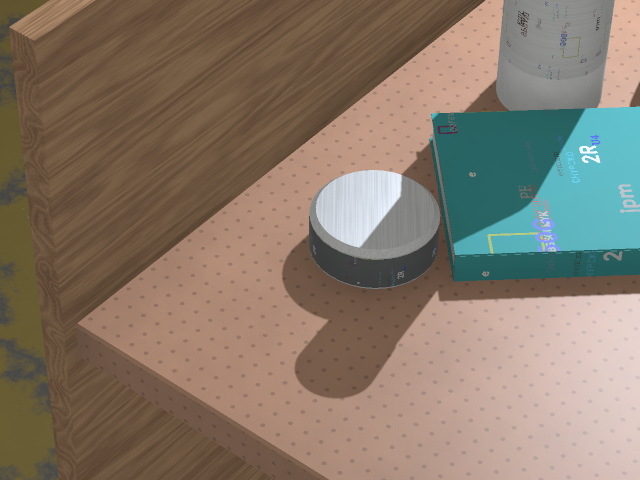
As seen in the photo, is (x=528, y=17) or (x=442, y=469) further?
(x=528, y=17)

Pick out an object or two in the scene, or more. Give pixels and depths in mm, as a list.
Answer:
- can (374, 229): 1318 mm

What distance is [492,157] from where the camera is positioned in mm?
1391

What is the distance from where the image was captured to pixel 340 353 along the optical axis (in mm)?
1286

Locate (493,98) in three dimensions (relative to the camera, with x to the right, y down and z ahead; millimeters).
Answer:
(124, -101, 1474)

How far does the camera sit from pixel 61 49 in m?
1.161

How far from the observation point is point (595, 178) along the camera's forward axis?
1.377m

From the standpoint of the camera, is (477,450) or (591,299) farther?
(591,299)

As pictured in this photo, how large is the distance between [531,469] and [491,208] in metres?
0.207

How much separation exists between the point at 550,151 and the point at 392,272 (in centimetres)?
15.9

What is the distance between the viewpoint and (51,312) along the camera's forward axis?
4.235 feet

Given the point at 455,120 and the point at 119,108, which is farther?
the point at 455,120

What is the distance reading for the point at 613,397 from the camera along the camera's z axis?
4.139 feet

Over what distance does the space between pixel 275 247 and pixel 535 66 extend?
0.228 metres

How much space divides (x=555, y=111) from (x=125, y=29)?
359mm

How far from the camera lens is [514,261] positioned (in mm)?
1326

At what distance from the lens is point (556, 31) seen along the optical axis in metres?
1.398

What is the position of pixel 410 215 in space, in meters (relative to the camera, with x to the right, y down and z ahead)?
(0.058, -0.016, 1.329)
